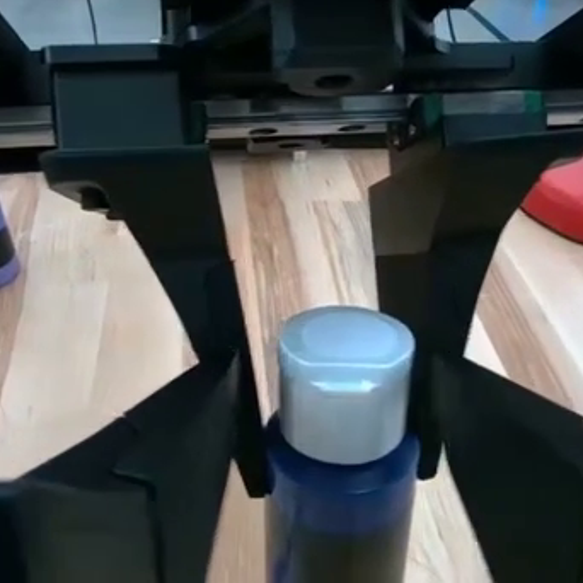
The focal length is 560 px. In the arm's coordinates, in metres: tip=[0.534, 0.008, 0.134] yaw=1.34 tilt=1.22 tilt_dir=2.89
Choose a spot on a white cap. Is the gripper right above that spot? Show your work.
White cap: at (346, 370)
Where the gripper would land: (341, 373)
Error right in the picture ~ 0.000 m
Error up in the picture ~ -0.002 m
Picture right, in the arm's axes = (cos(yaw), sin(yaw)) = (cos(1.34), sin(1.34)) = (0.229, 0.973)
Picture up, in the arm's axes = (-sin(yaw), cos(yaw)) = (-0.973, 0.229)
Move = error right * picture right + error up * picture up = 0.000 * (0.229, 0.973) + (-0.002) * (-0.973, 0.229) = (0.002, 0.000) m
New position = tip + move = (0.534, 0.008) + (0.002, 0.000) = (0.536, 0.008) m
Length of the move = sqrt(0.002**2 + 0.000**2) = 0.002 m
Lined up (within 0.02 m)? 0.002 < 0.02, so yes
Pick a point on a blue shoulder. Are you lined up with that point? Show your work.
Blue shoulder: at (341, 483)
Where the gripper would land: (341, 373)
Error right in the picture ~ 0.001 m
Error up in the picture ~ -0.014 m
Picture right, in the arm's axes = (cos(yaw), sin(yaw)) = (cos(1.34), sin(1.34)) = (0.229, 0.973)
Picture up, in the arm's axes = (-sin(yaw), cos(yaw)) = (-0.973, 0.229)
Move = error right * picture right + error up * picture up = 0.001 * (0.229, 0.973) + (-0.014) * (-0.973, 0.229) = (0.014, -0.002) m
New position = tip + move = (0.534, 0.008) + (0.014, -0.002) = (0.548, 0.006) m
Length of the move = sqrt(0.014**2 + (-0.002)**2) = 0.014 m
Lined up (within 0.02 m)? 0.014 < 0.02, so yes
